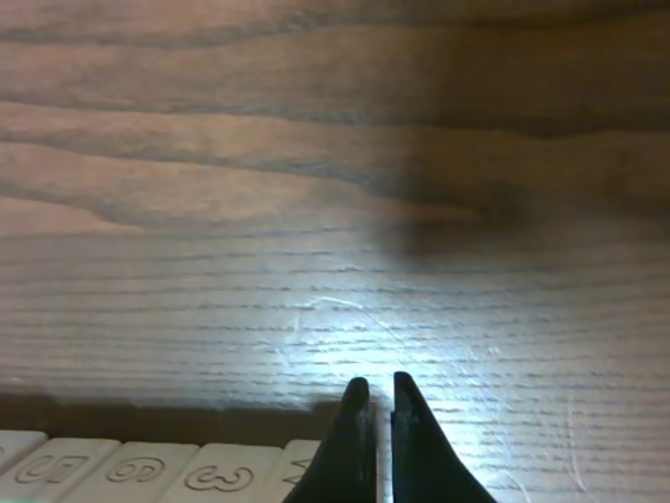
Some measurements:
Operator: How far off is the surface at (465, 200) from the surface at (623, 118)?
Options: 2.0 centimeters | 4.3 centimeters | 9.1 centimeters | 19.4 centimeters
Robot: 4.3 centimeters
Operator: Work out how far the surface at (444, 256) is from the camera's viewpoint.
Options: 5.8 centimeters | 12.4 centimeters | 2.8 centimeters | 26.2 centimeters
Robot: 12.4 centimeters
Operator: How far off is the surface at (24, 461) from whoever took this picture?
Options: 2.7 centimeters | 4.8 centimeters | 15.8 centimeters | 8.7 centimeters
Robot: 15.8 centimeters
Operator: More than 7.2 centimeters between the camera and the surface at (455, 218)?
Options: Yes | No
Robot: Yes
Operator: What's the as-the-crow-flies distance from the surface at (242, 173) to the surface at (385, 155)?
Options: 13.0 centimeters | 2.4 centimeters | 7.4 centimeters | 4.2 centimeters
Robot: 4.2 centimeters
Operator: Looking at this photo, what's the depth of the surface at (465, 200)?
Options: 11.9 centimeters | 6.2 centimeters | 22.9 centimeters
Robot: 11.9 centimeters
Operator: I need the actual distance from the surface at (455, 218) to the surface at (24, 461), not the on-screen one.
Options: 26.5 centimeters | 43.6 centimeters | 16.1 centimeters | 9.8 centimeters
Robot: 16.1 centimeters
